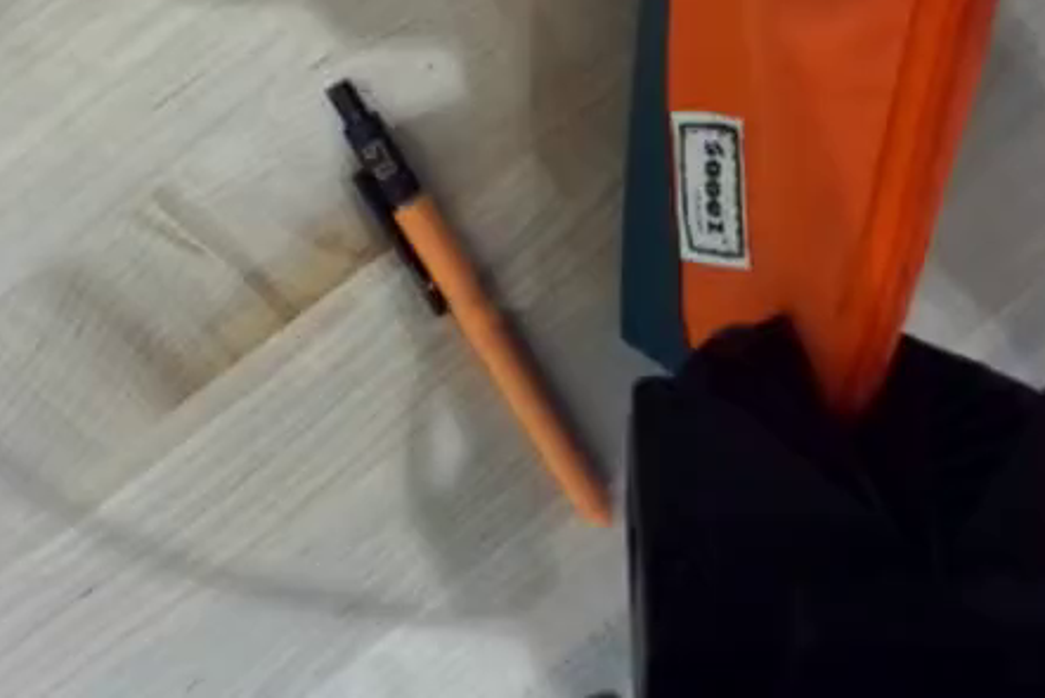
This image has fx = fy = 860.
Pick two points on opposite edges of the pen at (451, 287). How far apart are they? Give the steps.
Actual size ≈ 14.3 cm
Edges: (331, 89), (593, 522)
Apparent size = √((593 - 331)² + (522 - 89)²) = 506 px
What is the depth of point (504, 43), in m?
0.225
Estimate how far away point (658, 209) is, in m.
0.225
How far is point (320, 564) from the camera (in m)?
0.245
